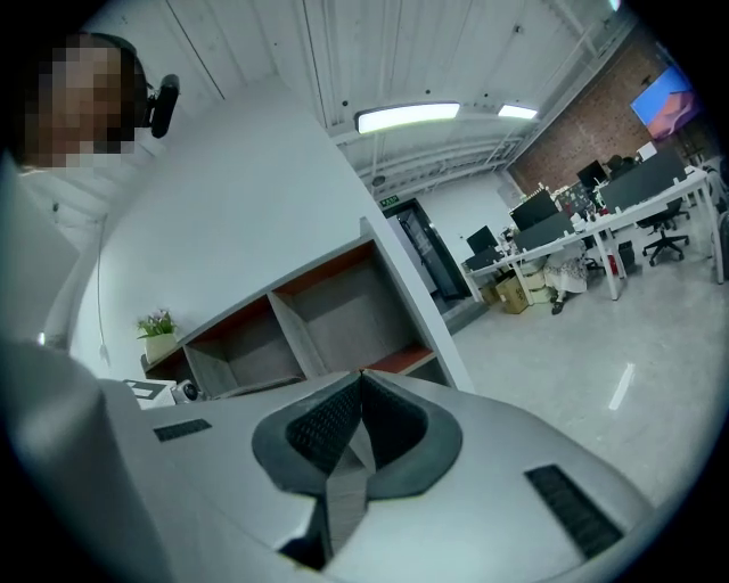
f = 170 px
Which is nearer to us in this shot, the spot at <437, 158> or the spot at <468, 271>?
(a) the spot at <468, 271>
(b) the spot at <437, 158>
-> b
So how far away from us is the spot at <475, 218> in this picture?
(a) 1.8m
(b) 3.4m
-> b
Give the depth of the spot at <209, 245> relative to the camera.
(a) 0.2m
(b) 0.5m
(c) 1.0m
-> b
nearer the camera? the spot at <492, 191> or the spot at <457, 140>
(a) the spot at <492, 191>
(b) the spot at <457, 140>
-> b
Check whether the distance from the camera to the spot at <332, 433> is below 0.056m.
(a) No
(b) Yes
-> a
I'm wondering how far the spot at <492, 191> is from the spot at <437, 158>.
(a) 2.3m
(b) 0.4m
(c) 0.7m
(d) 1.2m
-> a
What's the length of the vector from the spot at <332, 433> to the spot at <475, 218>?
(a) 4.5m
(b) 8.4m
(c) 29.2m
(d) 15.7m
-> a
